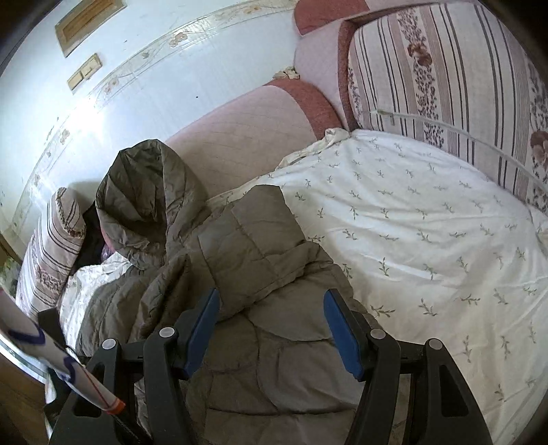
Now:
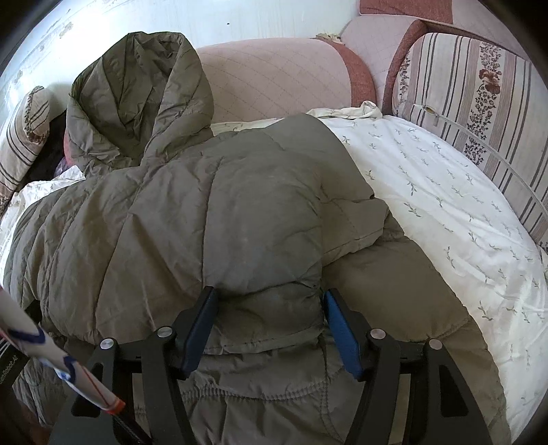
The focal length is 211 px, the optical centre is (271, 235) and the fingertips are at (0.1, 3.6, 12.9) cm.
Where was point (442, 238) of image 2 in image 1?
[378, 252]
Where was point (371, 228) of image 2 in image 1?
[290, 269]
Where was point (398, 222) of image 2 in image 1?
[327, 253]
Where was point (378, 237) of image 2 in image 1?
[299, 273]
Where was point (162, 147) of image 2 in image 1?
[176, 234]
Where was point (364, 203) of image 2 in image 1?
[287, 252]
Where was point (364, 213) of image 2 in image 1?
[286, 259]
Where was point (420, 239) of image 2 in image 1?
[353, 260]
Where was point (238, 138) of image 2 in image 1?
[219, 221]
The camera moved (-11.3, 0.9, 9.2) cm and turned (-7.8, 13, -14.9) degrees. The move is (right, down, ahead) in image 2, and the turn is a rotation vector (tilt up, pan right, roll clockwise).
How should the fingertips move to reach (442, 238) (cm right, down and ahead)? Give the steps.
Match in image 1: (378, 252)
Lens distortion: too large to triangulate
Depth ≈ 17.2 cm
Right of the camera ≈ 18.6 cm
Down from the camera ≈ 0.3 cm
From the fingertips = (right, down, depth) - fingertips = (18.6, 0.3, 17.2) - (0.1, 3.6, 12.9) = (18.5, -3.3, 4.3) cm
If I closed now, would that point be between the fingertips? no
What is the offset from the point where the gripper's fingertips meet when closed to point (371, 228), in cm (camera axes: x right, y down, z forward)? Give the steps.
Match in image 1: (290, 269)
Lens distortion: small
With the camera's turn undone = (290, 269) rotated by (7.8, -13, 14.9) degrees = (237, 238)
Parallax in x = 237 - 371 = -134 px
Pixels from centre = 237 - 271 = -34 px
Depth = (focal length × move right - pixels from centre × move ahead) / parallax = (211 × (-11.3) - (-34) × 9.2) / (-134) = (-2384.3 - (-312.8)) / (-134) = -2071.5 / (-134) = 15.5 cm
Right of the camera ≈ 8.1 cm
Down from the camera ≈ -0.6 cm
From the fingertips = (right, down, depth) - fingertips = (8.1, -0.6, 15.5) - (0.1, 3.6, 12.9) = (8.0, -4.2, 2.6) cm
If I closed now, would that point be between the fingertips? no
